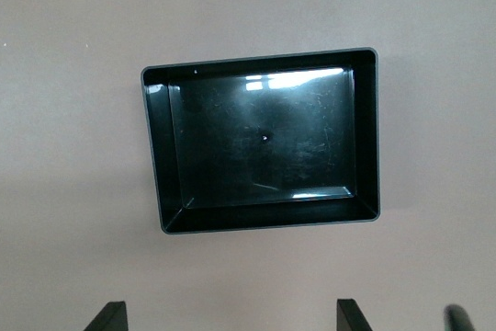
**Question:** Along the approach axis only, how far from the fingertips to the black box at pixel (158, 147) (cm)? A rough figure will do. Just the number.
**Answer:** 38

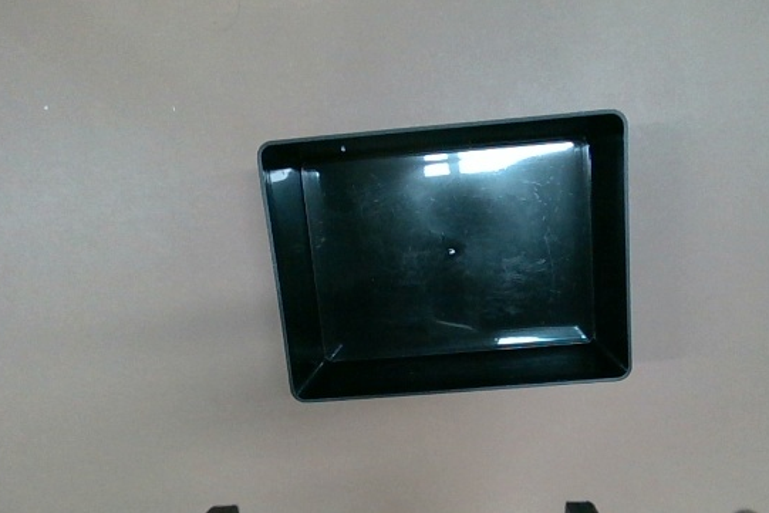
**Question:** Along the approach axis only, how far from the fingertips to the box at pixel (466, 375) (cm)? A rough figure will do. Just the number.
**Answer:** 38

